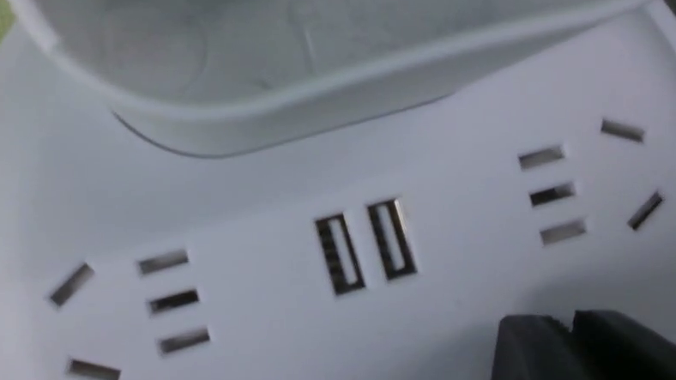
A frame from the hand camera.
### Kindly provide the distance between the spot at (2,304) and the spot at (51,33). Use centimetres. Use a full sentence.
The estimated distance from the spot at (51,33) to the spot at (2,304) is 6.3 cm.

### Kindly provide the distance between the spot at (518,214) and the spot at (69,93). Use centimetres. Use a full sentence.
The estimated distance from the spot at (69,93) to the spot at (518,214) is 7.2 cm.

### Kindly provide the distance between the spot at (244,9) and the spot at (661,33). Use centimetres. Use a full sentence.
The estimated distance from the spot at (661,33) to the spot at (244,9) is 6.9 cm.

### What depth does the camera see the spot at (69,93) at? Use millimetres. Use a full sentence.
The estimated depth of the spot at (69,93) from the camera is 114 mm.

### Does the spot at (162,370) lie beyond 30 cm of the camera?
no

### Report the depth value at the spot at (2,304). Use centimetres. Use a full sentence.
From where the picture was taken, the spot at (2,304) is about 11.3 cm away.

